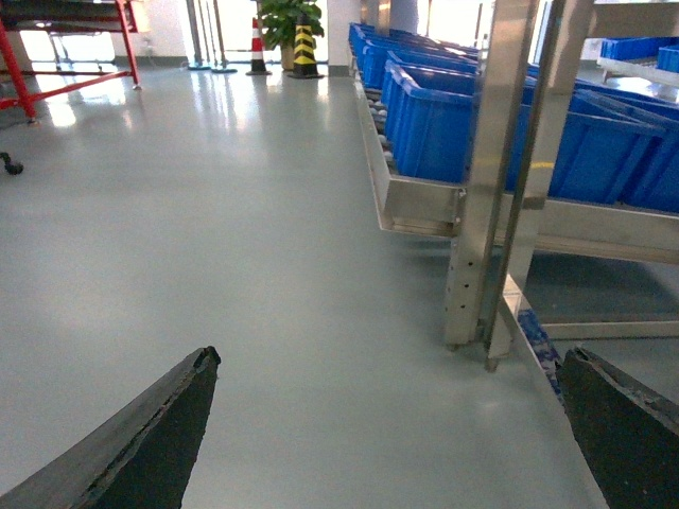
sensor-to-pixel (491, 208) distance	730 millimetres.
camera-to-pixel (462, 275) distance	795 millimetres.
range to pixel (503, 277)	758 millimetres.
